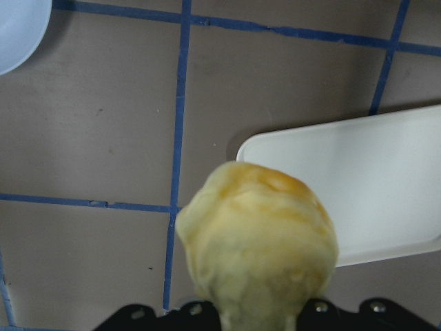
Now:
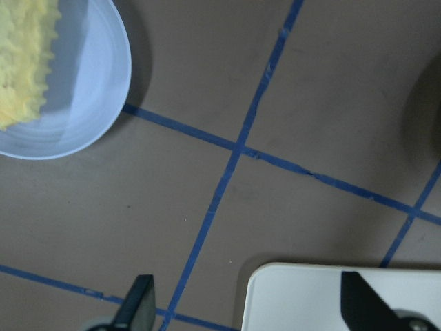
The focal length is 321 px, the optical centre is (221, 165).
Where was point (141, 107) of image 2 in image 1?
[76, 0]
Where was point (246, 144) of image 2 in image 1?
[192, 12]
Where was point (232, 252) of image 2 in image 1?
[213, 134]
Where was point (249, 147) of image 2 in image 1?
[196, 14]
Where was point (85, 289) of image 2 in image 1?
[90, 201]
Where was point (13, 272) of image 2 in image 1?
[20, 198]
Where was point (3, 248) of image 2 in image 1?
[3, 178]
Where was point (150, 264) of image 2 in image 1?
[138, 163]
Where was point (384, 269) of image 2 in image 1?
[373, 117]
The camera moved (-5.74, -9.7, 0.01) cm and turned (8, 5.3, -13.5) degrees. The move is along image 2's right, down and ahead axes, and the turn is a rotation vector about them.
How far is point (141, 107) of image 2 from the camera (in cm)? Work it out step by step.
Match in image 1: (76, 0)
Lens distortion: small
Corrected for the turn = (76, 0) rotated by (-8, -5.3, 13.5) degrees = (87, 16)
Shift in y = 16 − 107 = -91 px
Pixels from centre = 16 − 165 = -149 px
Depth = (focal length × move down − pixels from centre × move ahead) ÷ shift = (321 × (-9.7) − (-149) × 0.01) ÷ (-91) = (-3113.7 − (-1.49)) ÷ (-91) = -3112.21 ÷ (-91) = 34.2 cm
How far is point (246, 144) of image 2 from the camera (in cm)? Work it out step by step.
Match in image 1: (192, 12)
Lens distortion: small
Corrected for the turn = (192, 12) rotated by (-8, -5.3, 13.5) degrees = (194, 57)
Shift in y = 57 − 144 = -87 px
Pixels from centre = 57 − 165 = -108 px
Depth = (focal length × move down − pixels from centre × move ahead) ÷ shift = (321 × (-9.7) − (-108) × 0.01) ÷ (-87) = (-3113.7 − (-1.08)) ÷ (-87) = -3112.62 ÷ (-87) = 35.8 cm
